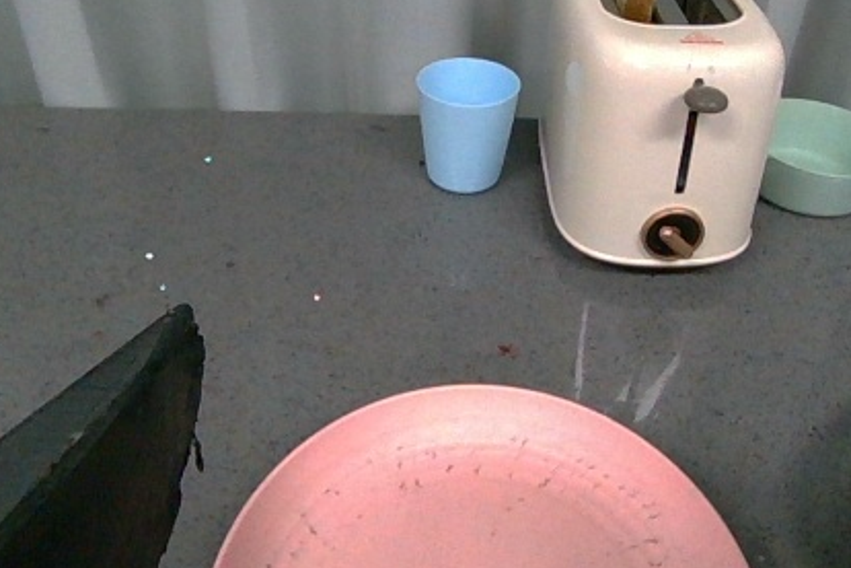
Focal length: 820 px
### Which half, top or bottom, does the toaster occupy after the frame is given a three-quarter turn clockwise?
top

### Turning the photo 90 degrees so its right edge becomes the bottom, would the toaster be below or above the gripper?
below

